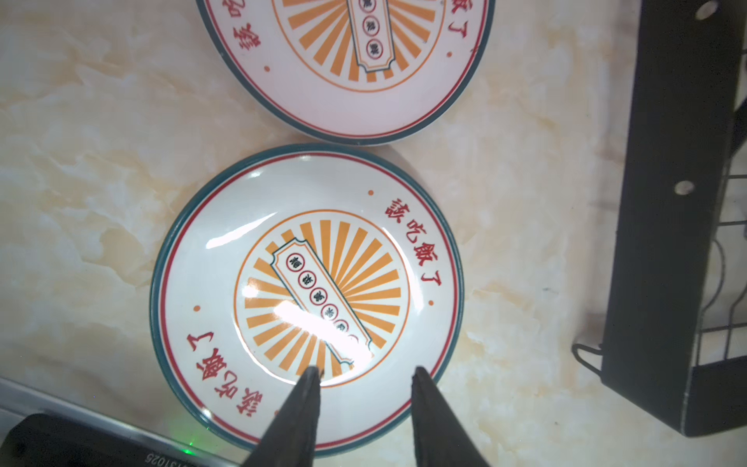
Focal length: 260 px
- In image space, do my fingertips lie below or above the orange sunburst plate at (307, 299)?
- Below
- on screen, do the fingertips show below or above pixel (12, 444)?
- Above
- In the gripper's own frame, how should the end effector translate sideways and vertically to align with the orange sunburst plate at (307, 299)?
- Left by 0.041 metres, then down by 0.038 metres
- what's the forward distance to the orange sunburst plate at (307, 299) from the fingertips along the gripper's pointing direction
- 0.088 metres
